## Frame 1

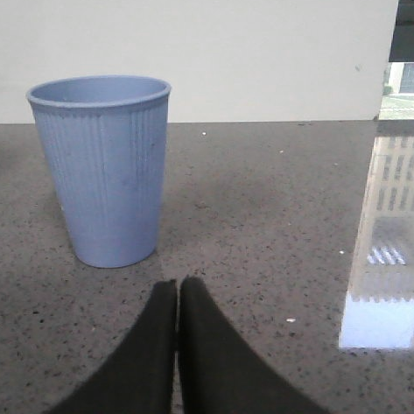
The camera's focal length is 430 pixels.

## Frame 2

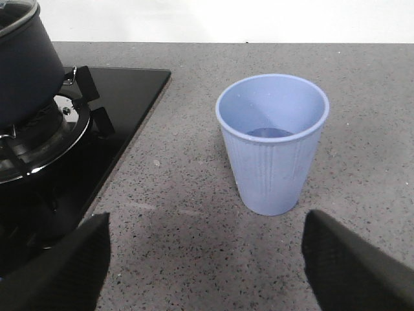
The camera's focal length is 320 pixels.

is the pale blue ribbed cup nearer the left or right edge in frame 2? right
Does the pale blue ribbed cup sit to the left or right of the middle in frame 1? left
